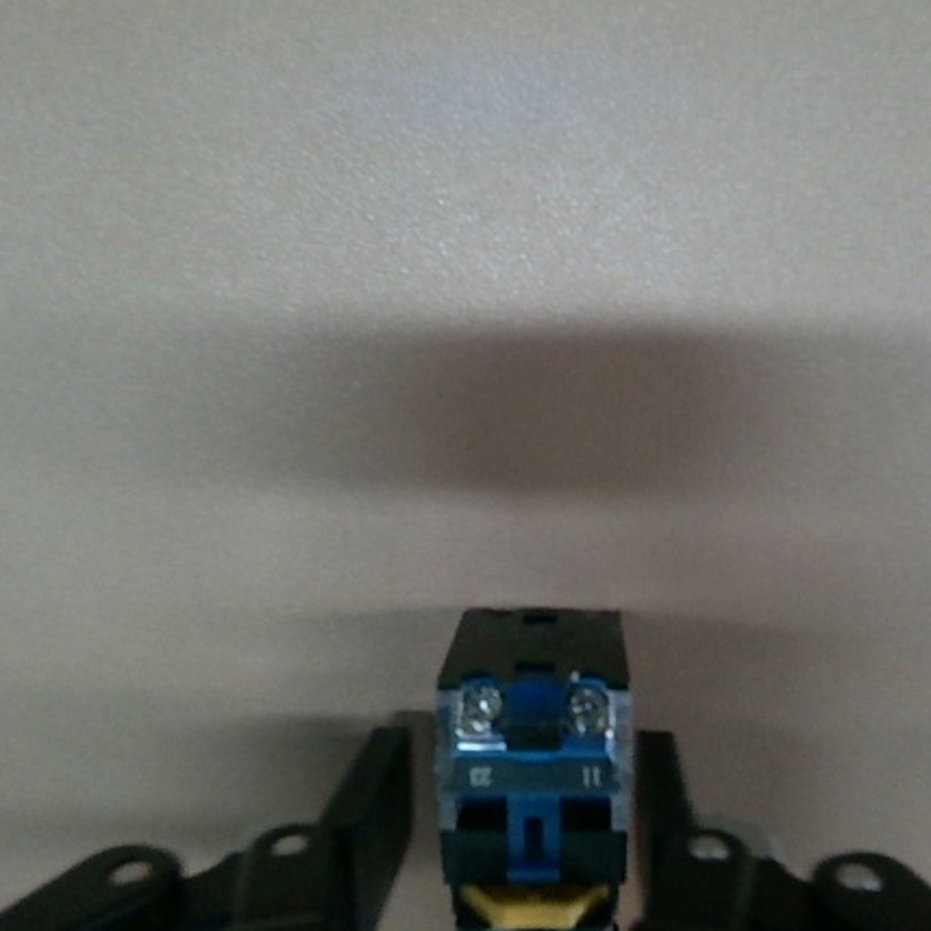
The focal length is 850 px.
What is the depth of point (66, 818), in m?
0.163
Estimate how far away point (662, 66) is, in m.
0.138
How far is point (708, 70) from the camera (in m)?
0.138
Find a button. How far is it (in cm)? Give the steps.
Position in the image: (534, 766)
Opposite edges: (438, 800), (631, 800)
Size in pixels = 631 - 438 = 193 px
Real size: about 2.9 cm
Depth = focal length * real size / size in pixels = 850 * 2.9 / 193 = 12.8 cm
